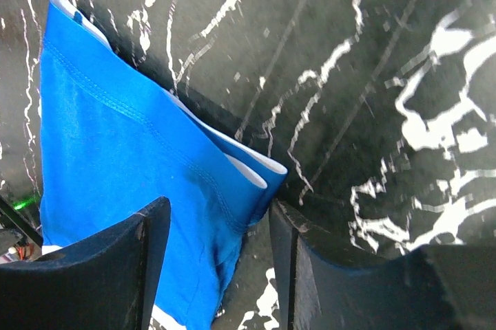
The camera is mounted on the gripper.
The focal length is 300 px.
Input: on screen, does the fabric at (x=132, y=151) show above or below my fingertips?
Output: Above.
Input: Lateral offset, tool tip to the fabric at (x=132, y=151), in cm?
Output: 5.4cm to the left.
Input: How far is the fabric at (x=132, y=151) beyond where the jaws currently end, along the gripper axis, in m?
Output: Approx. 0.044m.
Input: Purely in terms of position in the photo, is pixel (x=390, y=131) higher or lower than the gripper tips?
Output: Higher.
